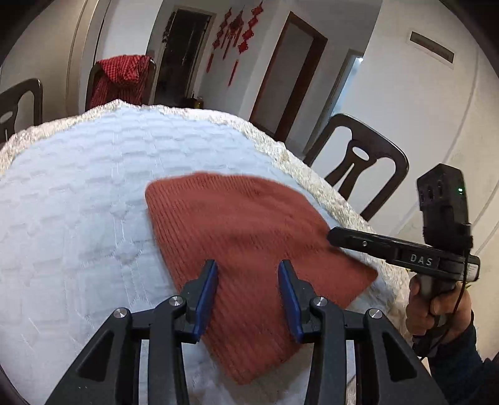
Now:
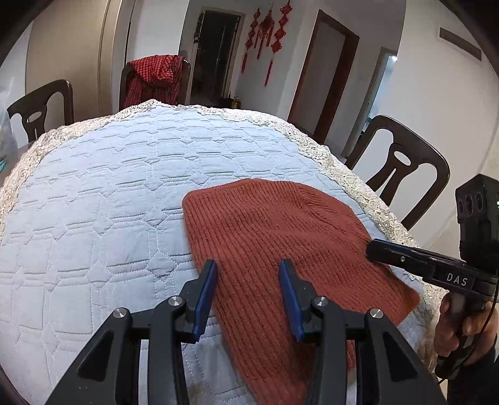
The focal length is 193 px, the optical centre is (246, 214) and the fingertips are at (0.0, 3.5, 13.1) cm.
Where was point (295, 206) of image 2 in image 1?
[246, 196]
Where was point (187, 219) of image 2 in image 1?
[149, 208]
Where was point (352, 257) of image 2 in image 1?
[307, 241]
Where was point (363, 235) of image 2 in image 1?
[318, 222]
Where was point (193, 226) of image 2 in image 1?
[154, 215]
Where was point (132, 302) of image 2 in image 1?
[103, 287]
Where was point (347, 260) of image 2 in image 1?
[301, 244]
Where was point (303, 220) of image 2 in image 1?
[254, 208]
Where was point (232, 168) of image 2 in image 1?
[190, 164]
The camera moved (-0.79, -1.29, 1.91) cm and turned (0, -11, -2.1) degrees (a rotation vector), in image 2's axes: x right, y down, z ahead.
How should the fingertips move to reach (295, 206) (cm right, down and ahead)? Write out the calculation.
Match in image 1: (246, 196)
Lens distortion: too large to triangulate
Estimated depth ≈ 19.4 cm
Right of the camera = (x − centre x) × depth ÷ focal length = (295 − 246) × 19.4 ÷ 193 = 4.9 cm
Down from the camera = (y − centre y) × depth ÷ focal length = (206 − 214) × 19.4 ÷ 193 = -0.8 cm
Offset = (right, down, depth) − fingertips = (4.9, -0.8, 19.4) − (0.0, 3.5, 13.1) = (4.9, -4.3, 6.3) cm
Between the fingers? no
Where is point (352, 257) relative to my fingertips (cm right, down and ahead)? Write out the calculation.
Match in image 1: (307, 241)
Lens distortion: too large to triangulate
Estimated depth ≈ 14.6 cm
Right of the camera ≈ 9.2 cm
Down from the camera ≈ 3.8 cm
Offset = (right, down, depth) − fingertips = (9.2, 3.8, 14.6) − (0.0, 3.5, 13.1) = (9.2, 0.3, 1.5) cm
Between the fingers? no
